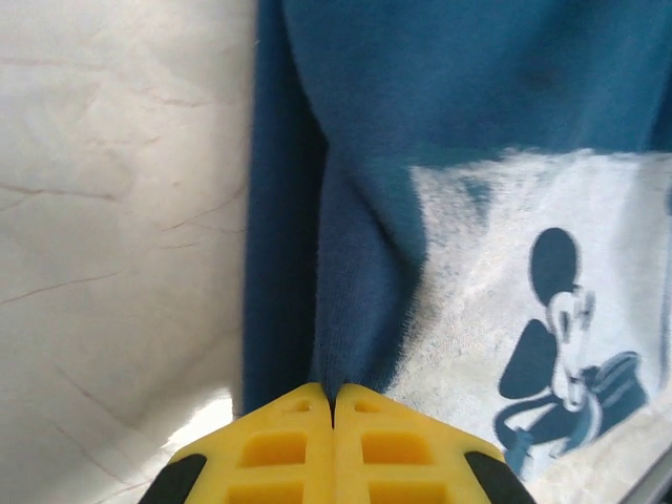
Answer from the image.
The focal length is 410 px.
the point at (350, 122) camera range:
11.1 cm
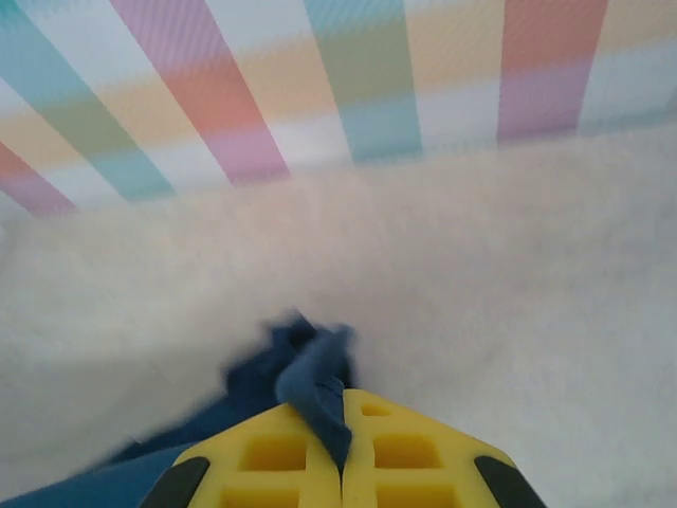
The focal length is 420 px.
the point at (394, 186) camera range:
48.8 cm
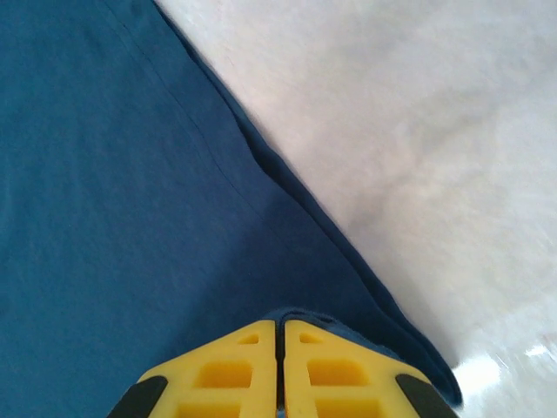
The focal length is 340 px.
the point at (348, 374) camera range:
7.1 cm
